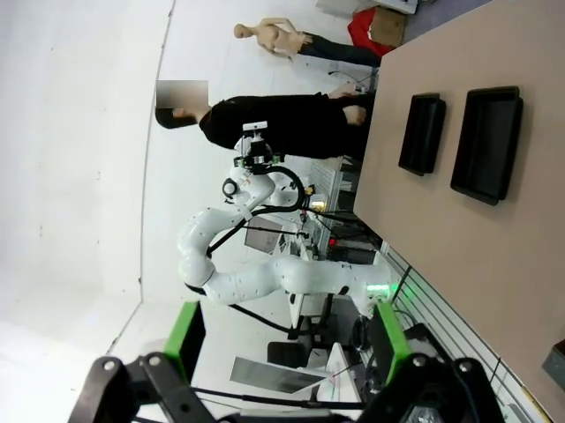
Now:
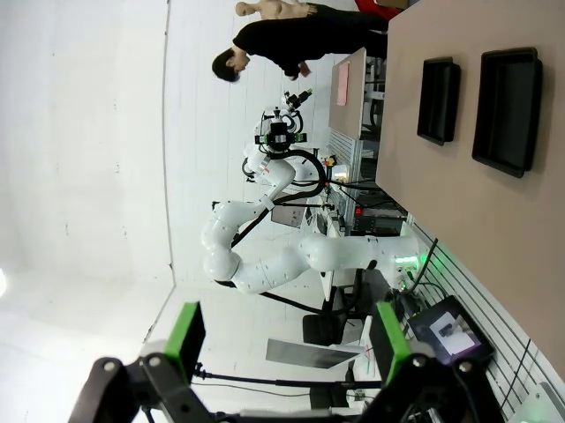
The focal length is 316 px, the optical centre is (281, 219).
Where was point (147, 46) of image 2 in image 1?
[143, 56]
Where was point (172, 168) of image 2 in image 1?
[152, 182]
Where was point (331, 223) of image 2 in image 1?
[304, 251]
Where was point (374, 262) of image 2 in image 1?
[346, 288]
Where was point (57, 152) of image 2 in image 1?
[41, 150]
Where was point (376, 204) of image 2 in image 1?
[350, 236]
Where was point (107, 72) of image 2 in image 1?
[100, 77]
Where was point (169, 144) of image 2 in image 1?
[151, 157]
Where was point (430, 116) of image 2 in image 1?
[412, 149]
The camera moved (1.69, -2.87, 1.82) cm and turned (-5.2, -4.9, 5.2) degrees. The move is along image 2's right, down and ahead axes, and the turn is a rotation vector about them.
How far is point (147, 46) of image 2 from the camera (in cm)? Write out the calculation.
In image 1: (143, 56)
Lens distortion: too large to triangulate
Depth by eye ≈ 288.6 cm
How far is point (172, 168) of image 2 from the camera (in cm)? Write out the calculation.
In image 1: (152, 182)
Lens distortion: too large to triangulate
Depth by eye ≈ 340.5 cm
